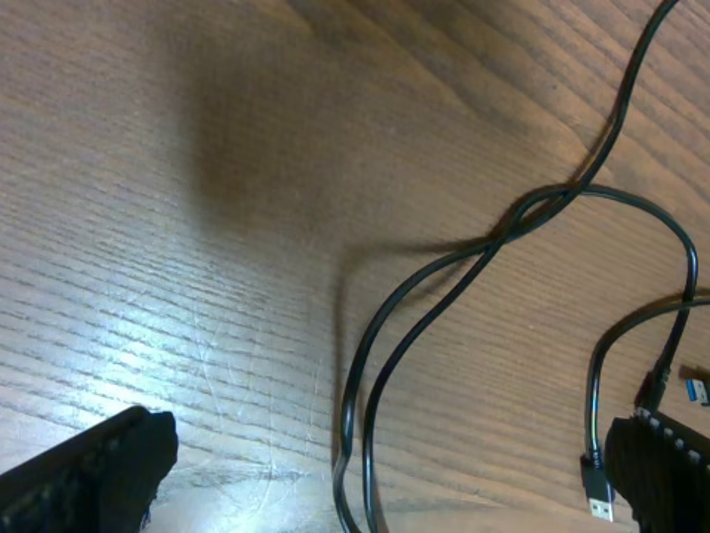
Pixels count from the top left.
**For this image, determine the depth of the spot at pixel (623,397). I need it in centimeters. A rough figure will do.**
From where the picture was taken, the spot at pixel (623,397) is about 26 centimeters away.

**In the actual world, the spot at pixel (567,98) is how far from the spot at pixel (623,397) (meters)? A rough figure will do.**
The distance separating the spot at pixel (567,98) and the spot at pixel (623,397) is roughly 0.17 meters.

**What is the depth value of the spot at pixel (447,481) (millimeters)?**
The distance from the camera to the spot at pixel (447,481) is 242 millimeters.

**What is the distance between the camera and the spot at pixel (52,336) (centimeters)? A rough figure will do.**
The range from the camera to the spot at pixel (52,336) is 19 centimeters.

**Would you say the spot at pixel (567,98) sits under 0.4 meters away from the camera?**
Yes

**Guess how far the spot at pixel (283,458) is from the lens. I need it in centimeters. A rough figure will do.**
The spot at pixel (283,458) appears at a camera distance of 22 centimeters.

